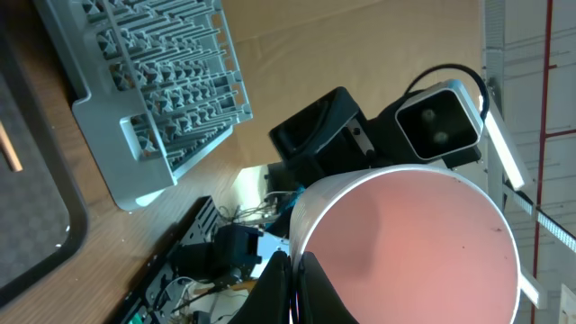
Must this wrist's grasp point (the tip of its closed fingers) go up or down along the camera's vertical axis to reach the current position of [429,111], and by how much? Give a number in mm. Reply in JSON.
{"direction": "up", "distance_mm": 68}

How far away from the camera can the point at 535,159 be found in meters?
2.930

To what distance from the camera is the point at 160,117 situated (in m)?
0.545

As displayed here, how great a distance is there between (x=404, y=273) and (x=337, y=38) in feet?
2.717

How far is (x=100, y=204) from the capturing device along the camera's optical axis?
40.6cm

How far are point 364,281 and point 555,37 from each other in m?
3.457

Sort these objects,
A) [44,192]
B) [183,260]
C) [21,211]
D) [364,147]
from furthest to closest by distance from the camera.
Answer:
[183,260] → [44,192] → [21,211] → [364,147]

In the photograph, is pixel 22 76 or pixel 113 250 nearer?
pixel 22 76

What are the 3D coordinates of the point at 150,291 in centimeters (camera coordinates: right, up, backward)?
(-21.6, -19.8, -44.8)

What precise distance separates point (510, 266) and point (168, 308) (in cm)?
51.5

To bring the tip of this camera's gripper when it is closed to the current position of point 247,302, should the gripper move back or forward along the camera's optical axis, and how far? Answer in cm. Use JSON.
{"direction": "back", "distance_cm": 3.3}

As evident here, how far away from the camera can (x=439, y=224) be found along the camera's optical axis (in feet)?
0.415

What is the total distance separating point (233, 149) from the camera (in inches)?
37.49

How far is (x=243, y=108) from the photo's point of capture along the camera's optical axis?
85.0 centimetres

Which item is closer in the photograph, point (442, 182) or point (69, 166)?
point (442, 182)

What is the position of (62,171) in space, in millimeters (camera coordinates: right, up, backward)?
(-275, -11, -349)

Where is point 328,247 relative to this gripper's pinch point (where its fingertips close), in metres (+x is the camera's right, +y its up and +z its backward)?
(0.020, -0.008, -0.049)

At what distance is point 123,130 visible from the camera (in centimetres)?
39.4

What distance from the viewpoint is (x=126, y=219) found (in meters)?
0.447

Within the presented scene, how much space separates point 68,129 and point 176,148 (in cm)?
21.4

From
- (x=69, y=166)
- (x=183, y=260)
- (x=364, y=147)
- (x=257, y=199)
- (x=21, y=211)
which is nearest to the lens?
(x=364, y=147)

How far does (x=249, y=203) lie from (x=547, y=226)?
2.946 metres

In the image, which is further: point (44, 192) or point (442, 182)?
point (44, 192)

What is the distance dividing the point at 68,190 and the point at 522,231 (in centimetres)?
402.2

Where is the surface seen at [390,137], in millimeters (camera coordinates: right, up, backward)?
(74, 19, -217)

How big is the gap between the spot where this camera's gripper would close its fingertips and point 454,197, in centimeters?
7.1

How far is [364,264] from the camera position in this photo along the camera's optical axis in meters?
0.147
